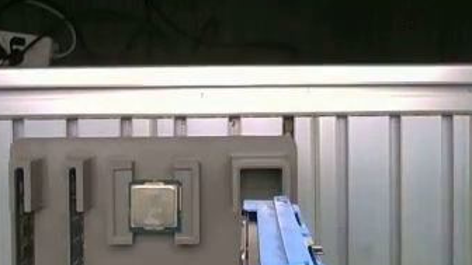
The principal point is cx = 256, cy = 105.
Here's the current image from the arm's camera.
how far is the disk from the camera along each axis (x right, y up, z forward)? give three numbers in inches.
(0.3, -1.8, 7.1)
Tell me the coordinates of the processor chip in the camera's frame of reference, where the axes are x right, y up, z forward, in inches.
(-2.8, -2.8, 15.2)
